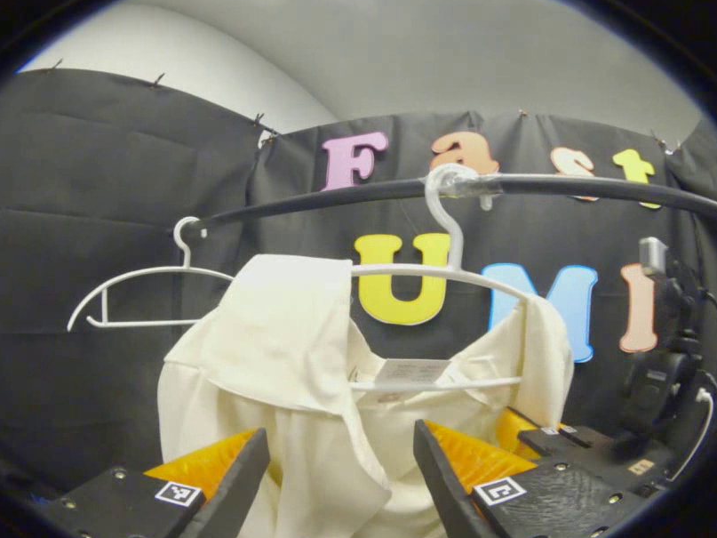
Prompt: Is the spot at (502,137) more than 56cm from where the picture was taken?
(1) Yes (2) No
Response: 1

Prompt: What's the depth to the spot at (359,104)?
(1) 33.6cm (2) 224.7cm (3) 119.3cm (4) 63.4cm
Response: 2

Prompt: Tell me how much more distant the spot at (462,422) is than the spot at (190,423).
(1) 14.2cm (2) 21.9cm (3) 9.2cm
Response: 3

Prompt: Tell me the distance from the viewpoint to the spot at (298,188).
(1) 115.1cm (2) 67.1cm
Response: 1

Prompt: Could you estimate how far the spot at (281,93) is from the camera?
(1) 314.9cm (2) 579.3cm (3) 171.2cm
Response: 3

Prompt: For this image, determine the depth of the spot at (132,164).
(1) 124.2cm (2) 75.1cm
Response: 2

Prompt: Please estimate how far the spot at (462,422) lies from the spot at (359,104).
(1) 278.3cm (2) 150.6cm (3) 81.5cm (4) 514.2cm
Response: 1

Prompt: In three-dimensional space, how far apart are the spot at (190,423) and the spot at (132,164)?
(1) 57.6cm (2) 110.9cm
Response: 2

